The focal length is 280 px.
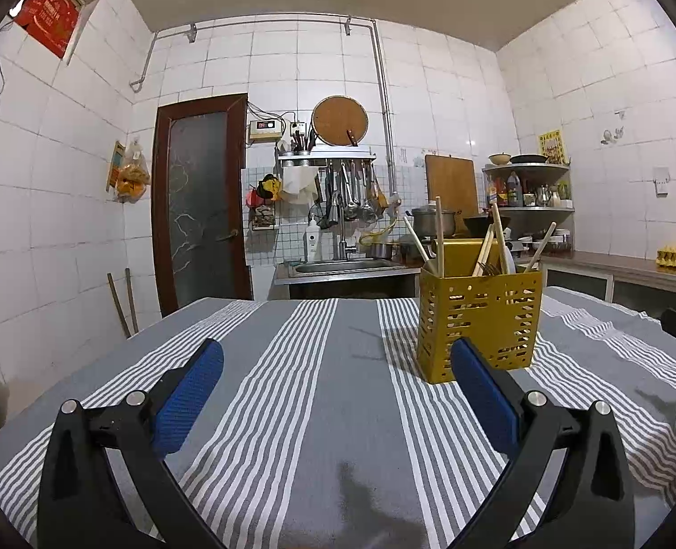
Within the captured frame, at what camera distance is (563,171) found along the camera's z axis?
1.465m

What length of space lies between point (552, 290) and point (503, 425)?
0.763 m

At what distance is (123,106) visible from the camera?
117.5 centimetres

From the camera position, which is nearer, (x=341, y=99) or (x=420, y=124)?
(x=341, y=99)

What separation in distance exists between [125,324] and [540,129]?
3.402 meters

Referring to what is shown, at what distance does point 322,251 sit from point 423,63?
67.89 inches

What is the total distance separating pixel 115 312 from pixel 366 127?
1.995m

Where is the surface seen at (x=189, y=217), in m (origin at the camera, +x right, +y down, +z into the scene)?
(-0.937, -0.354, 1.530)

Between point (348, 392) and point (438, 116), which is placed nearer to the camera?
point (348, 392)

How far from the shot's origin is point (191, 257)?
157.1 cm

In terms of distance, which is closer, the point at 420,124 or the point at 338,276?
the point at 338,276

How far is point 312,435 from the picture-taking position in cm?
22.1

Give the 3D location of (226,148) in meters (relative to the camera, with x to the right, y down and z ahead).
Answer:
(-0.696, -0.780, 1.496)

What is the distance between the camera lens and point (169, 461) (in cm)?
16.1

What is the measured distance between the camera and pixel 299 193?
1474 millimetres

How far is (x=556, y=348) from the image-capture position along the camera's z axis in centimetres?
30.7

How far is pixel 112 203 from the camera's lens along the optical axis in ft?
4.124
